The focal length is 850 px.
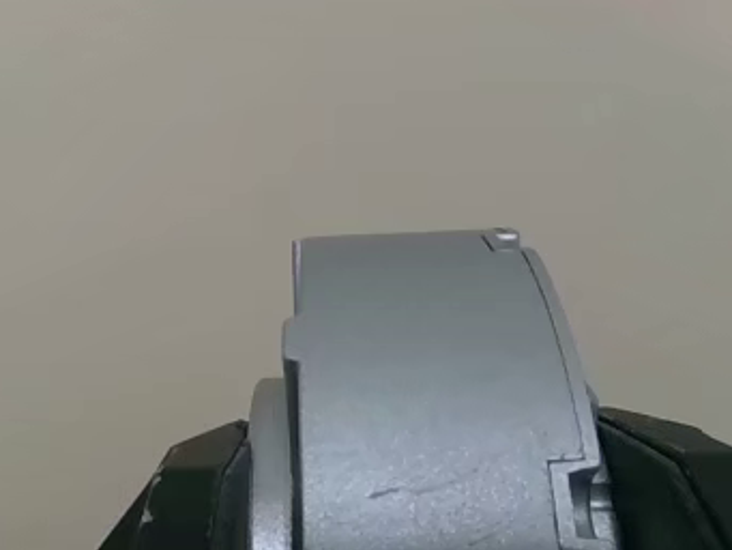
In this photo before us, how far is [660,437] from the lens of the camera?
8.1 cm

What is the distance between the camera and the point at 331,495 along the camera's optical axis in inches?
3.01

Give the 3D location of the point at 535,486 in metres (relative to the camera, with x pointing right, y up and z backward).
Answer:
(0.016, -0.020, -0.078)

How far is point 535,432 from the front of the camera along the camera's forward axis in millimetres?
83

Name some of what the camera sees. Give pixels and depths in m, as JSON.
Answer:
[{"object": "assembled motor housing", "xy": [434, 514], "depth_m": 0.076}]

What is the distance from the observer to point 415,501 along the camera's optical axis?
76 millimetres

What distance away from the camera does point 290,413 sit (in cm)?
8.6

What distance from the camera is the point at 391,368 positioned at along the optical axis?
0.295 ft

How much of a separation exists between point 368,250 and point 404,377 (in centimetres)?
2.1

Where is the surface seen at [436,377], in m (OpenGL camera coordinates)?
(0.007, -0.011, -0.089)

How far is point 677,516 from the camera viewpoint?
0.071 metres

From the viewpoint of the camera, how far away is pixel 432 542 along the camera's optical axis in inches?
2.91
